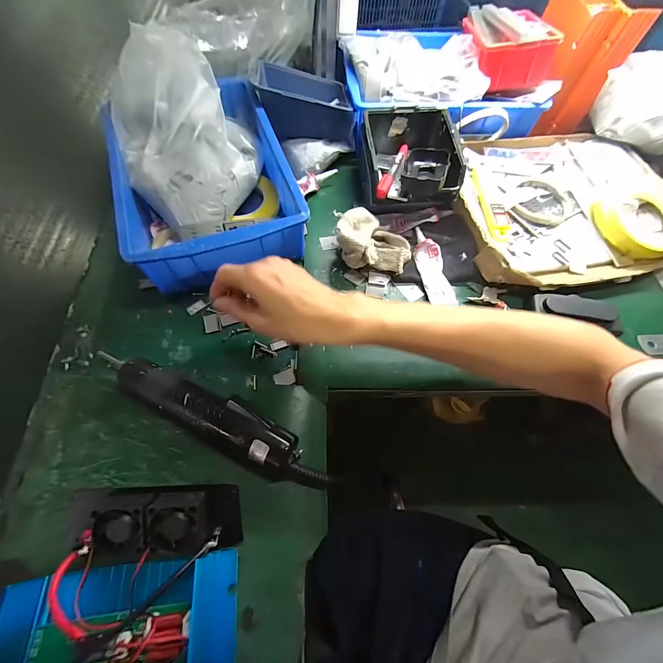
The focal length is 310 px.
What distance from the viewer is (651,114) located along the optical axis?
45.2 cm

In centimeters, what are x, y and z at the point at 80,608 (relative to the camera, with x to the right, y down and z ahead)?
(-18.9, 20.8, 23.3)

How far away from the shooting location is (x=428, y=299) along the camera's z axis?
1.302 ft

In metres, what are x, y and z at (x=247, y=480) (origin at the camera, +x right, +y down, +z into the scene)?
(-0.082, 0.146, 0.303)

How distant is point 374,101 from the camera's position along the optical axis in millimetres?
435

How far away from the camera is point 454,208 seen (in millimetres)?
444

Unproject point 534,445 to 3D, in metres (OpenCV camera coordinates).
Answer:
(0.644, 0.359, 0.981)

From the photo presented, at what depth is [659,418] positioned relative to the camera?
7.78 inches

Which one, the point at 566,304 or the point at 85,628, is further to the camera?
the point at 566,304

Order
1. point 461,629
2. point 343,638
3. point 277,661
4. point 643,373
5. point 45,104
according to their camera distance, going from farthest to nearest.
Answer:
point 45,104 > point 343,638 > point 461,629 > point 277,661 > point 643,373

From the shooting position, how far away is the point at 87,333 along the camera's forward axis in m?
0.363

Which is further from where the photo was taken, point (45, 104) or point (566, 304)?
point (45, 104)

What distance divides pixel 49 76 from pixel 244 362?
4.705 feet

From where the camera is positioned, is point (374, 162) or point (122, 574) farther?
point (374, 162)

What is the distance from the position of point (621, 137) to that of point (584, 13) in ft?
0.575

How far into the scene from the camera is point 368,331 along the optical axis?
0.866ft

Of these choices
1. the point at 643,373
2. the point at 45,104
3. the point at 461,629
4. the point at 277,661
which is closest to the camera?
the point at 643,373

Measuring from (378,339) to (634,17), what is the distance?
1.761 feet

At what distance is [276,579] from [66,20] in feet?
3.458

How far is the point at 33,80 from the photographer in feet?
3.327

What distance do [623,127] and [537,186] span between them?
156 millimetres

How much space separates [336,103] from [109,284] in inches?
16.55

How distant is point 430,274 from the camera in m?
0.404
